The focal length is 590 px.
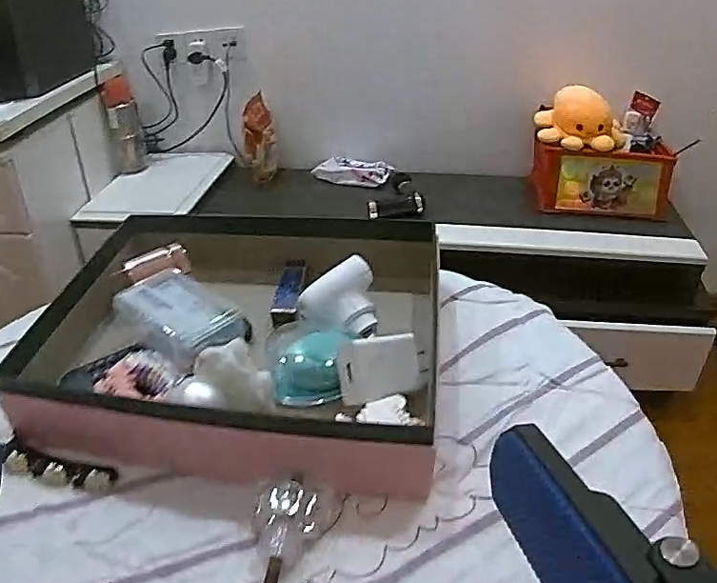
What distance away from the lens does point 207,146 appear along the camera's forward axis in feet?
5.102

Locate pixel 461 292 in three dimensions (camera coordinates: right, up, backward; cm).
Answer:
(8.9, -0.2, -50.1)

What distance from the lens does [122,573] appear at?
0.277 m

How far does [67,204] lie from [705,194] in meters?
1.703

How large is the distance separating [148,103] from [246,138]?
33.0cm

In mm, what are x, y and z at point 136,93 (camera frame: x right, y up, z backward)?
(-603, 553, -1483)

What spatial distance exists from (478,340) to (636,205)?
1.027 metres

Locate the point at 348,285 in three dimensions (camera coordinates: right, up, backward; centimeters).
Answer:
(-0.7, 0.4, -42.6)

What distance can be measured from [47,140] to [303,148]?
666 mm

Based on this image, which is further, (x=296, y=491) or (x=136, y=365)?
(x=136, y=365)

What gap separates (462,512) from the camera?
319 millimetres

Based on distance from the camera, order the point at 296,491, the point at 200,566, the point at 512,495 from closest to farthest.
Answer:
the point at 512,495, the point at 200,566, the point at 296,491

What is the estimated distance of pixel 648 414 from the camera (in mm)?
1299

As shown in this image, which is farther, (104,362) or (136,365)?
(104,362)

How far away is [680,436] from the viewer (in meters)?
1.236

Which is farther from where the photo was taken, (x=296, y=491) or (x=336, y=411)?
(x=336, y=411)

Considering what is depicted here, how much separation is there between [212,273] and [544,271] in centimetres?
87.6

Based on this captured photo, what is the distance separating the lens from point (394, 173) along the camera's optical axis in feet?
4.813

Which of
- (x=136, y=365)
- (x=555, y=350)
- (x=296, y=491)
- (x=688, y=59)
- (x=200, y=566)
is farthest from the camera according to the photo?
(x=688, y=59)

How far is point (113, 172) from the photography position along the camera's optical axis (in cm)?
146.4

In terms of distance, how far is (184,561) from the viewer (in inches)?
11.35

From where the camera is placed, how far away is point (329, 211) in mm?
1322

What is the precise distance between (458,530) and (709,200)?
1.533m
